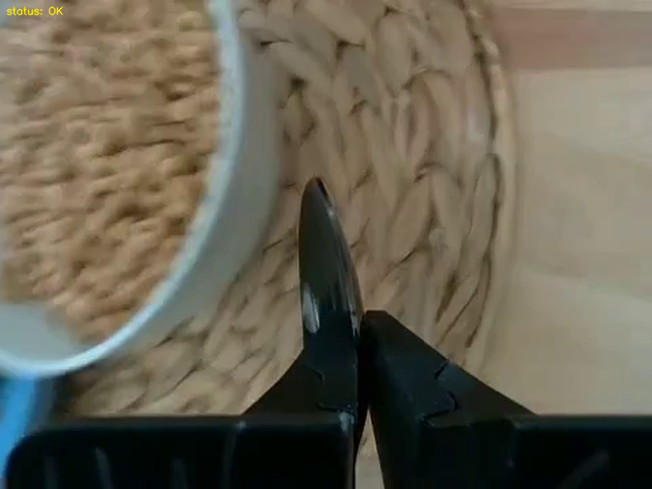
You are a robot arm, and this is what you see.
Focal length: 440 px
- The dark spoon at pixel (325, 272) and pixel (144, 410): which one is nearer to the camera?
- The dark spoon at pixel (325, 272)
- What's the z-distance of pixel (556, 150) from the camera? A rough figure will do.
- Around 158 millimeters
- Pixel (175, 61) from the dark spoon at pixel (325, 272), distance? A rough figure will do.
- Around 83 millimeters
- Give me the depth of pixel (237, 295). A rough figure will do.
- Around 198 millimeters
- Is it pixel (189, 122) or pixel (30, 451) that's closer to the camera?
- Pixel (30, 451)
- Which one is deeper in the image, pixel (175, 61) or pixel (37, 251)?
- Pixel (37, 251)
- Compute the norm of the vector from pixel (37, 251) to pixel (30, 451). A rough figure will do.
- Around 153 millimeters
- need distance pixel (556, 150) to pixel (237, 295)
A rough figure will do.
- Around 140 millimeters
